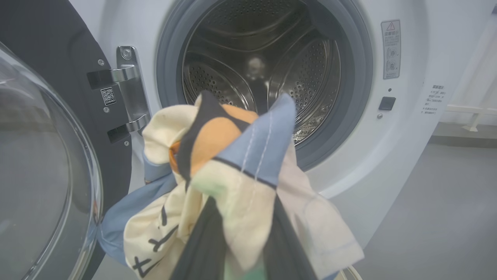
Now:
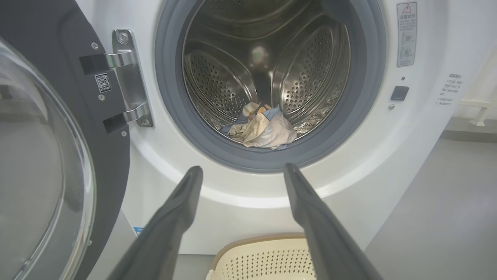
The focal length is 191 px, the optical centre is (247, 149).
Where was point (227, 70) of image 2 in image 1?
[224, 80]
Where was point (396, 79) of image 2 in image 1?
[383, 90]
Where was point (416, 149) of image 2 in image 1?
[405, 156]
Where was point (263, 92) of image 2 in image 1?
[259, 101]
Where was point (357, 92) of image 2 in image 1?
[347, 103]
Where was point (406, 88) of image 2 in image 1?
[393, 99]
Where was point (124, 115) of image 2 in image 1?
[127, 126]
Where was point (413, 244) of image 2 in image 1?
[409, 248]
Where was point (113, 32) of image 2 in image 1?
[117, 48]
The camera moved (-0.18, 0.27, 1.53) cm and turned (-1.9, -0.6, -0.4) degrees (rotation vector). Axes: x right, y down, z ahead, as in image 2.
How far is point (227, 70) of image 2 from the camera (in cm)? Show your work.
In image 1: (224, 80)
Lens distortion: small
Corrected for the turn = (224, 80) rotated by (1.9, 0.6, 0.4) degrees = (226, 73)
Parallax in y = 73 − 70 = 3 px, too small to triangulate
Depth ≈ 62.3 cm
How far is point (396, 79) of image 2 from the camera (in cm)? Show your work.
In image 1: (383, 90)
Lens distortion: small
Corrected for the turn = (383, 90) rotated by (1.9, 0.6, 0.4) degrees = (388, 83)
Parallax in x = 388 − 396 = -8 px, too small to triangulate
Depth ≈ 28.1 cm
